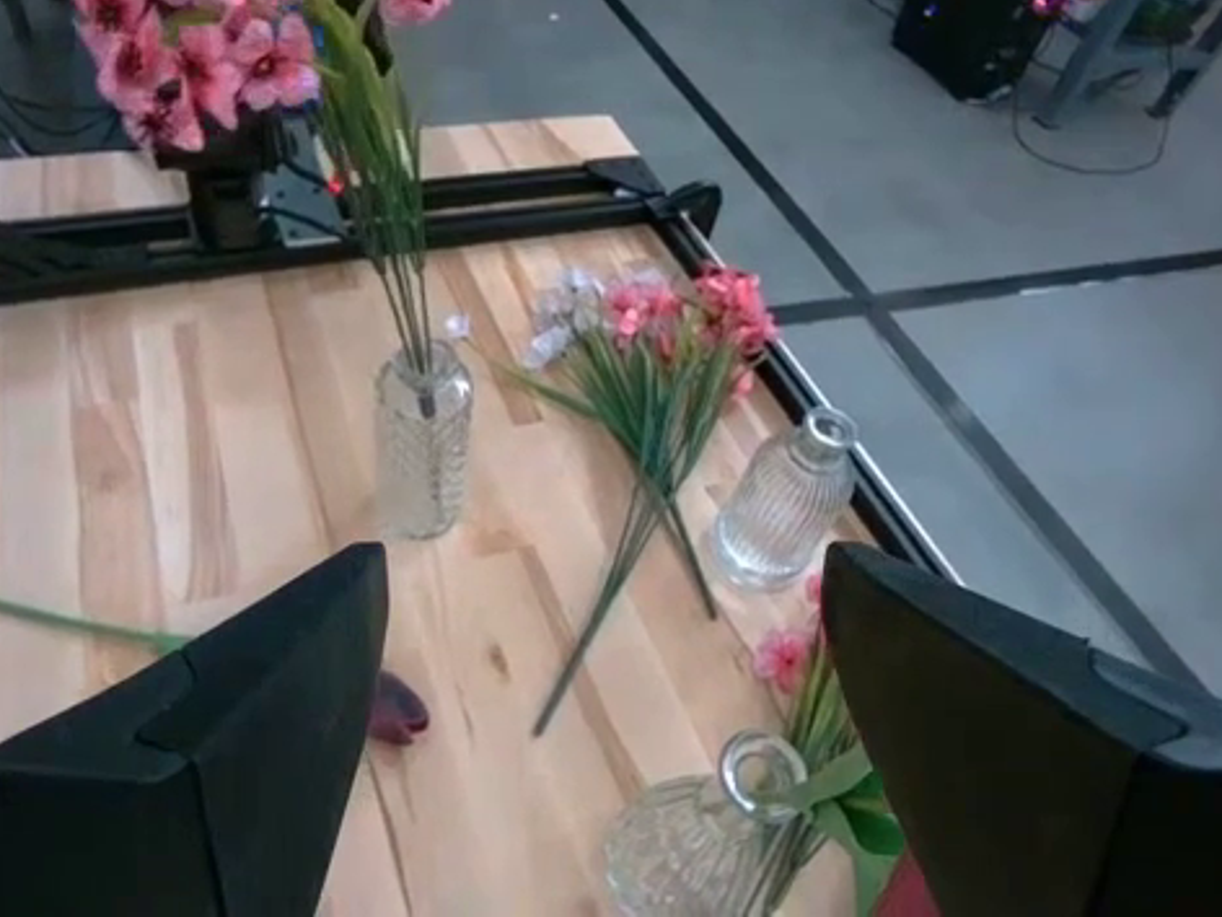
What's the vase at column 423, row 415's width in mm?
52 mm.

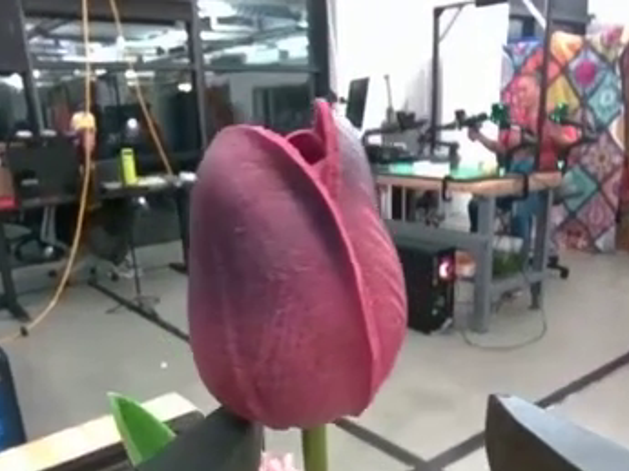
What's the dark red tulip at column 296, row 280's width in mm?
35 mm.

